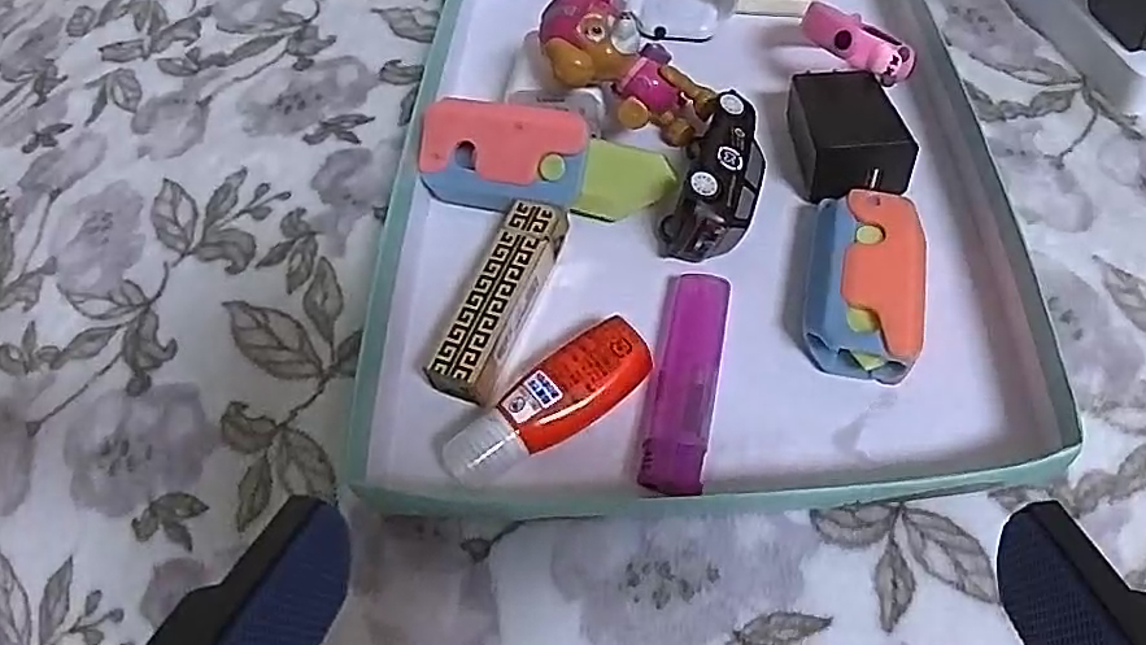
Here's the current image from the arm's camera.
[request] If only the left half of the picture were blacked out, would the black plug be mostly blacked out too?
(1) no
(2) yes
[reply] 1
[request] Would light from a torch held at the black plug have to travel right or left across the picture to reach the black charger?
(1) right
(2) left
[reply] 2
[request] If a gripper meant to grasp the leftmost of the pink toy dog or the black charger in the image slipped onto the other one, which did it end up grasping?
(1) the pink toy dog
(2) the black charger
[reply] 2
